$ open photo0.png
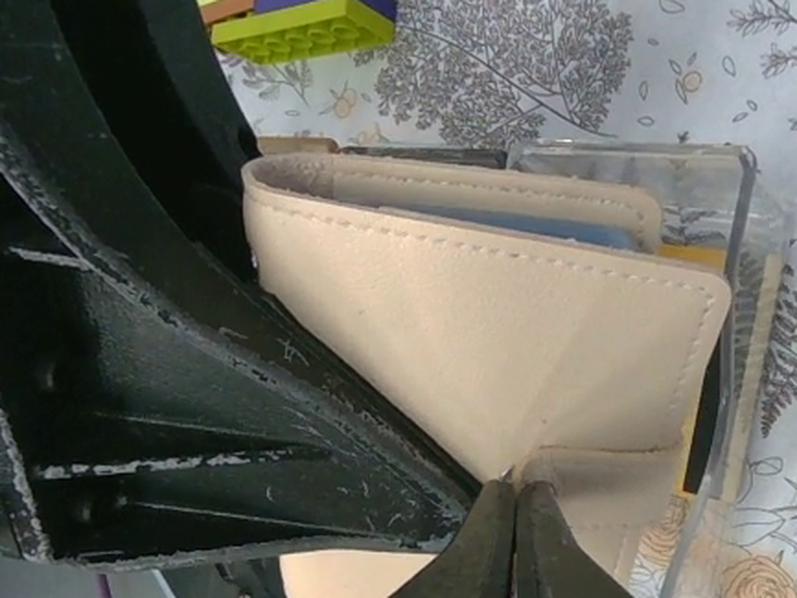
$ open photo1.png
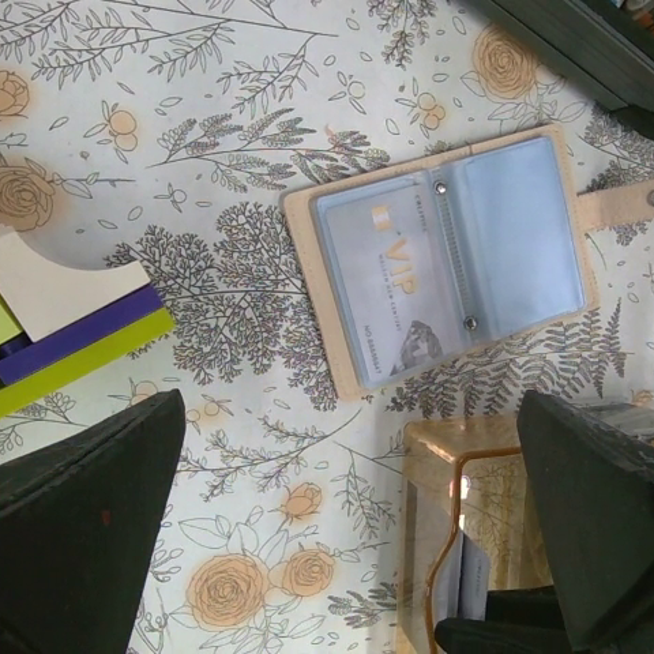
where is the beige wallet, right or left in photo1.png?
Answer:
Right
